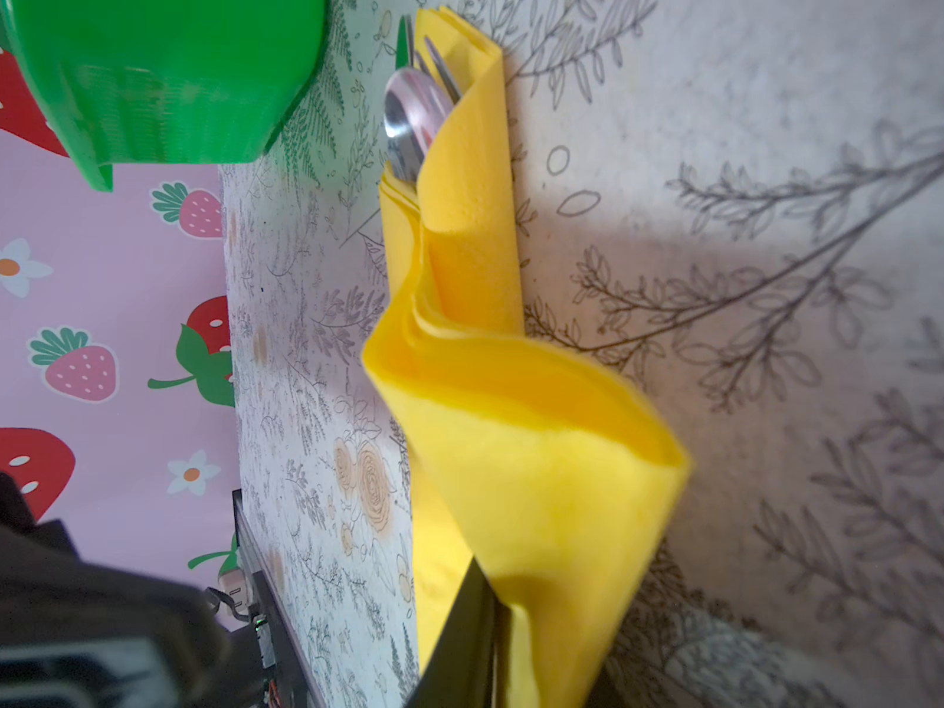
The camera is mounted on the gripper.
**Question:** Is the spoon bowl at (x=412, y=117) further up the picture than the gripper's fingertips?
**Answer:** Yes.

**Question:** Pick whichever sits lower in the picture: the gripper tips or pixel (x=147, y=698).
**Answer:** Pixel (x=147, y=698).

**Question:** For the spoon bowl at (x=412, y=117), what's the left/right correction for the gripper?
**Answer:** Left: 2.3 cm.

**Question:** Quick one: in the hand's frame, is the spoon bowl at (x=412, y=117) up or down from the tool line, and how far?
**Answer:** Up: 9.0 cm.

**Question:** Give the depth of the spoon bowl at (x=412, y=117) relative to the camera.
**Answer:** Around 9.3 cm.

